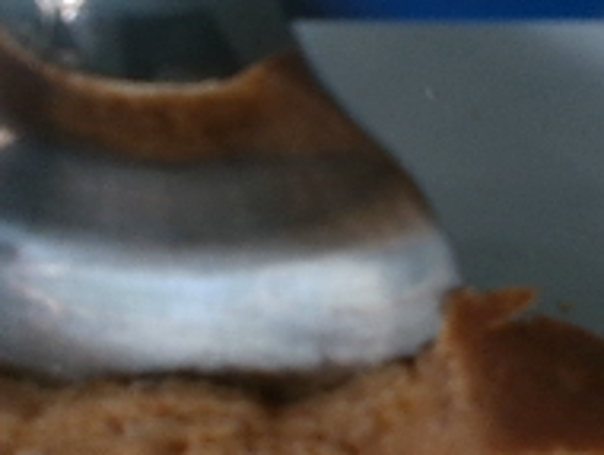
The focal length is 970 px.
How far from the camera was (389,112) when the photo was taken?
0.154 metres

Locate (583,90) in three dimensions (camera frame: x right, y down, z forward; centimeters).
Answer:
(4.5, -2.2, 15.3)

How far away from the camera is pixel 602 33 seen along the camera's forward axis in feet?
0.489

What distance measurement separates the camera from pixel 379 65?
0.152 meters

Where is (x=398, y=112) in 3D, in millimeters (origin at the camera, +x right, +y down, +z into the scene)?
(15, -18, 154)

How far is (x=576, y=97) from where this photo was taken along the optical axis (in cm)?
15.3

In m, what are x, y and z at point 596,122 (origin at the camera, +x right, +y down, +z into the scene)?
(0.048, -0.017, 0.155)

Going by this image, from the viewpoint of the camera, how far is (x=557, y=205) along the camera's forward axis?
0.525ft

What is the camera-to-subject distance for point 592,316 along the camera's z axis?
16.7 centimetres

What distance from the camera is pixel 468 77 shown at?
0.501 ft

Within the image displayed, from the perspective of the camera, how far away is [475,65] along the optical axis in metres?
0.152

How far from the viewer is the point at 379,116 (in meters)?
0.154

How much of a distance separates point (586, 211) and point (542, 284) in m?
0.015
